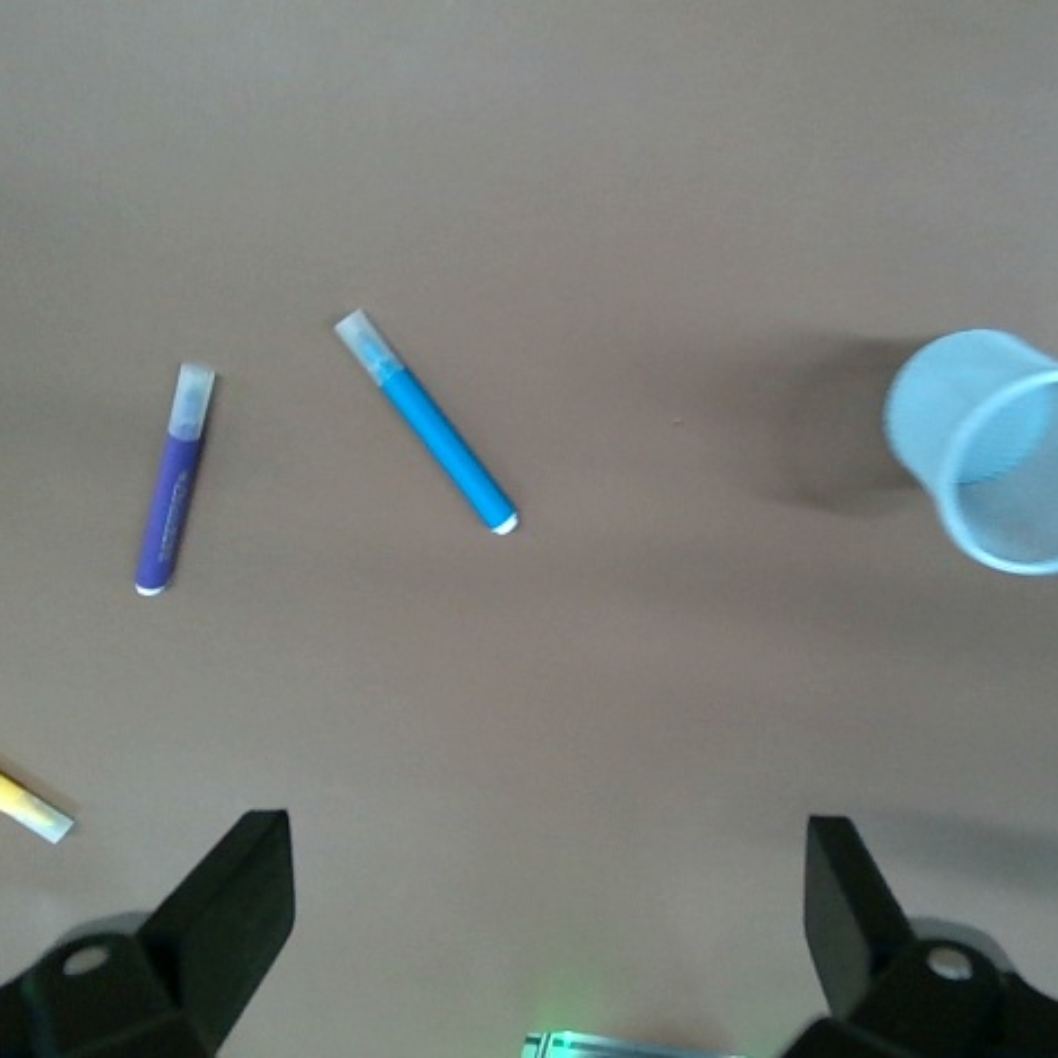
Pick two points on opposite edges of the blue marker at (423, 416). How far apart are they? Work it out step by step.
Physical size ≈ 13.1 cm
Edges: (347, 319), (511, 529)
Apparent size = √((511 − 347)² + (529 − 319)²) = 266 px
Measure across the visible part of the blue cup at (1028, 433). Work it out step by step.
Physical size ≈ 8.7 cm
Edges: (977, 561), (1057, 362)
Apparent size = √((1057 − 977)² + (561 − 362)²) = 214 px
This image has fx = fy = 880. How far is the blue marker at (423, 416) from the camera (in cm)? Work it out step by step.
Distance = focal length × physical size ÷ apparent size = 880 × 13.1 ÷ 266 = 43.3 cm
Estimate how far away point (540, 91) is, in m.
0.384
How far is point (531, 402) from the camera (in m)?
0.441
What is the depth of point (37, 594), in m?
0.482
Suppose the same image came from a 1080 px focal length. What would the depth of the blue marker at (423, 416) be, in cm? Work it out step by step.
Distance = focal length × physical size ÷ apparent size = 1080 × 13.1 ÷ 266 = 53.2 cm
